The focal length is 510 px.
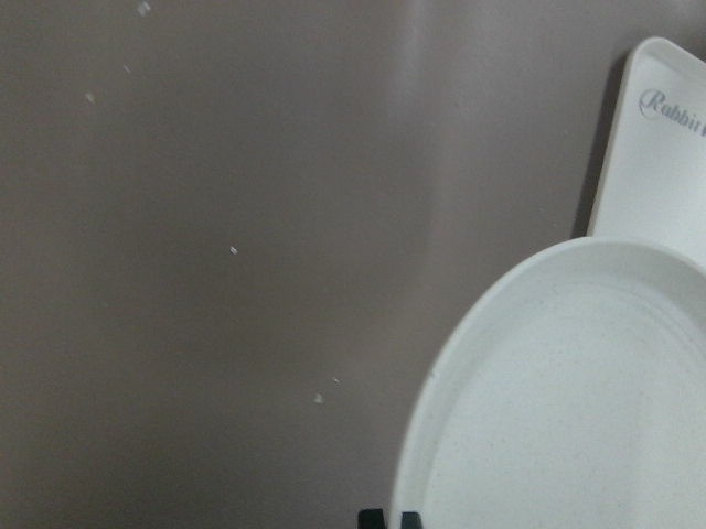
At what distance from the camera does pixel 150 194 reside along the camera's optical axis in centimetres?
28.3

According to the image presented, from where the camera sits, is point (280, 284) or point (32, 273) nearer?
point (32, 273)

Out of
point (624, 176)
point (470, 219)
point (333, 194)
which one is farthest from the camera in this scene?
point (624, 176)

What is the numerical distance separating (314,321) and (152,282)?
97mm

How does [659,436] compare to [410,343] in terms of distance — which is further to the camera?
[410,343]

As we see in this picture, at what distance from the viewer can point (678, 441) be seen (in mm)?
215

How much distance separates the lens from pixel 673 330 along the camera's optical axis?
215 mm

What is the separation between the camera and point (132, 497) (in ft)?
0.917

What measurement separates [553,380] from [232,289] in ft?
0.597

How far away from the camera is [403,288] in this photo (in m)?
0.340

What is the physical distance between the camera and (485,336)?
187 mm

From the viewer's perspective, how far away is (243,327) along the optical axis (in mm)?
302

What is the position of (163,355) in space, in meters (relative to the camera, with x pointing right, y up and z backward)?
(-0.106, -0.049, -0.286)

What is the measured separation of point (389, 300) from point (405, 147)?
10.2 cm

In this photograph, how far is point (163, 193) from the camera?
28.6cm

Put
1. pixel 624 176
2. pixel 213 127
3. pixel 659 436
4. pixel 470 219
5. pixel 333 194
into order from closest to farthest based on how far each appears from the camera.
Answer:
pixel 659 436 → pixel 213 127 → pixel 333 194 → pixel 470 219 → pixel 624 176

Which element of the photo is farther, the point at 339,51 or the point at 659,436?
the point at 339,51

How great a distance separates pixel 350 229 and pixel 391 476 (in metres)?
0.164

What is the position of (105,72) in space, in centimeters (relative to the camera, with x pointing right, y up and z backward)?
(-13.3, 10.5, -27.4)

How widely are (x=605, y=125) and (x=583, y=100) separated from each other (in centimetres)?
2.8

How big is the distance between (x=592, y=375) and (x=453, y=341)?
0.064 metres

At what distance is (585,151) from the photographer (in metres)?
0.397

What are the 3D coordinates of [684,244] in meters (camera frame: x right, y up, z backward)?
(0.281, 0.020, -0.435)
